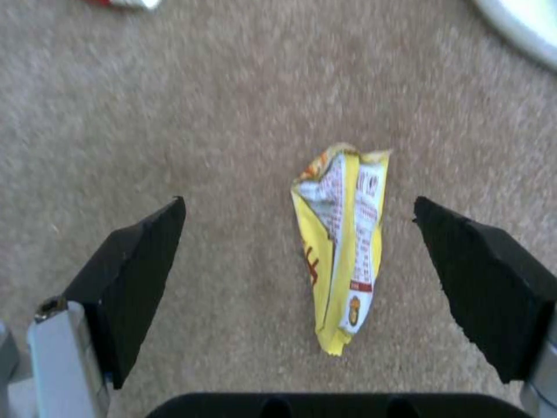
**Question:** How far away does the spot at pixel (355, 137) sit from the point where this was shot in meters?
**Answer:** 0.202

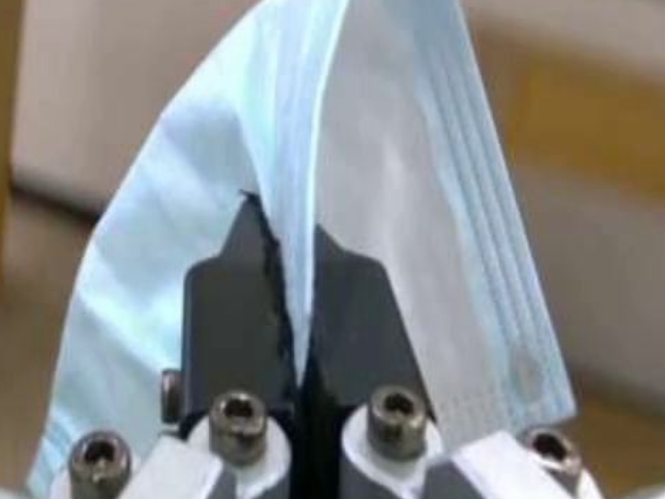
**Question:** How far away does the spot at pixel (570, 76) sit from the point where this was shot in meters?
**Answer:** 0.734

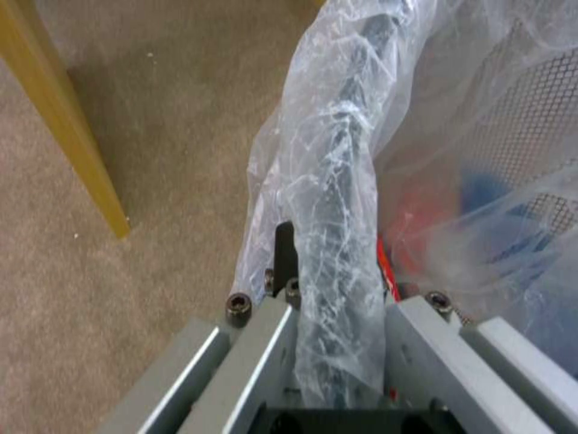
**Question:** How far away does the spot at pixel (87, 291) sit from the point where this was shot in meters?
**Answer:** 0.470

